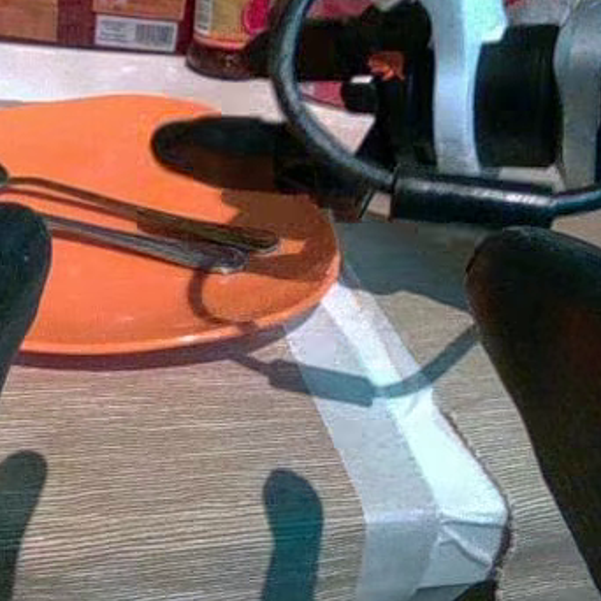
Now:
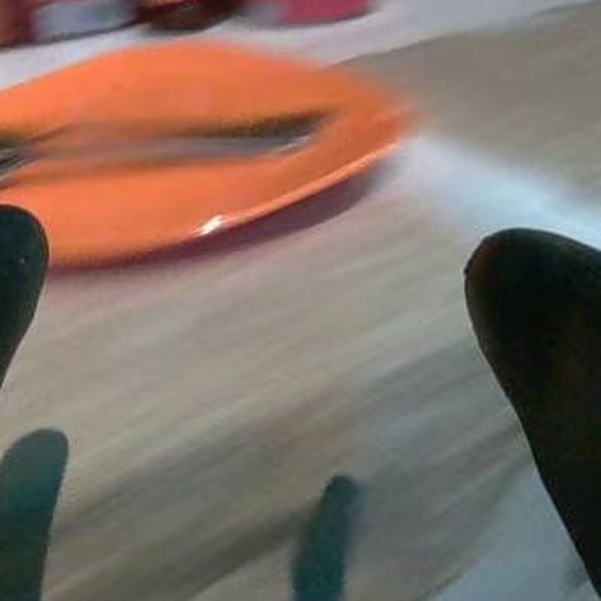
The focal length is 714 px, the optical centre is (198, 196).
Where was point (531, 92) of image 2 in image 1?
hidden
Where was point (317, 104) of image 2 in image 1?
[266, 225]
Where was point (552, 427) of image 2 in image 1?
on the gripper
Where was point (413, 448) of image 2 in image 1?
out of view
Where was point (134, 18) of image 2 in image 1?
[181, 47]
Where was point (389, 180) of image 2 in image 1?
[280, 337]
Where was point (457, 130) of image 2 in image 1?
[382, 297]
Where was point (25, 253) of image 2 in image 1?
on the gripper
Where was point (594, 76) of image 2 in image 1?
hidden
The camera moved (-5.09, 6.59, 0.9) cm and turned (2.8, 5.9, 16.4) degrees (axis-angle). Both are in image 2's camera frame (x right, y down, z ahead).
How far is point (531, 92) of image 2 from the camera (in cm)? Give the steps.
Match in image 1: hidden, so can't triangulate
Depth by eye ~ 33.0 cm
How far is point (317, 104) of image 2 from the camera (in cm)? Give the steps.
Match in image 1: (266, 225)
Lens distortion: small
With the camera's turn undone = (266, 225) rotated by (-2.8, -5.9, -16.4) degrees = (204, 249)
Parallax in y = 249 - 104 = 145 px
Pixels from centre = 249 - 196 = 53 px
Depth = (focal length * move down - pixels from centre * move ahead) / parallax = (714 * 6.59 - 53 * 0.9) / 145 = (4705.26 - 47.7) / 145 = 4657.56 / 145 = 32.1 cm
